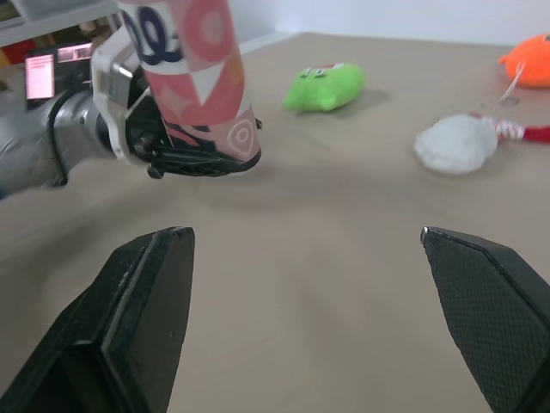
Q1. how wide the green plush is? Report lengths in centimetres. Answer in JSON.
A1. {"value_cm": 5.5}

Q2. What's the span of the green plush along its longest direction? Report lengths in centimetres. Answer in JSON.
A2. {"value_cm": 10.7}

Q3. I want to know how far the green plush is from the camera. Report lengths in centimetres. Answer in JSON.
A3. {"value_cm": 43.2}

